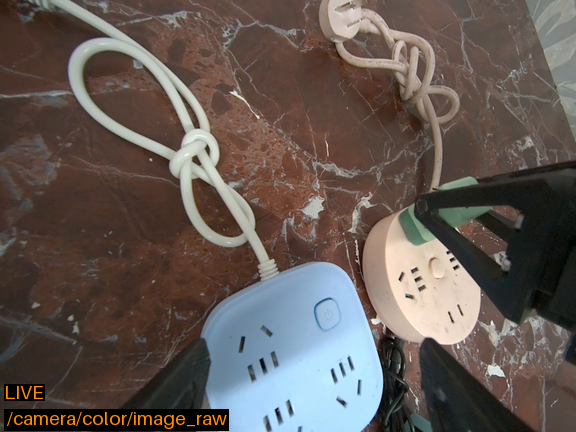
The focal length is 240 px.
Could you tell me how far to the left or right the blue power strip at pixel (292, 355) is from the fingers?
Estimate: 1cm left.

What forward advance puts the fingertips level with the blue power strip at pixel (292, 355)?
Approximately 3cm.

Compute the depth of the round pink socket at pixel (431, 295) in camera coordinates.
The round pink socket at pixel (431, 295) sits about 19cm away.

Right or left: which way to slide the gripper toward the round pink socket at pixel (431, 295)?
Confirmed: right.

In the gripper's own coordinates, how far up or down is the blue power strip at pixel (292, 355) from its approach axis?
Approximately 4cm down.

